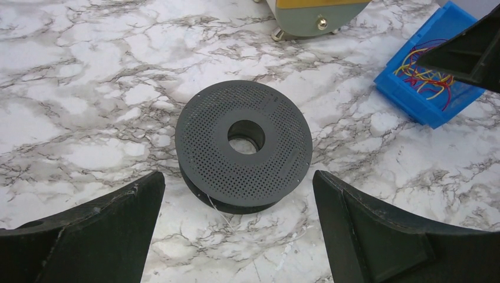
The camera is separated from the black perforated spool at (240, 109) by 38 cm.
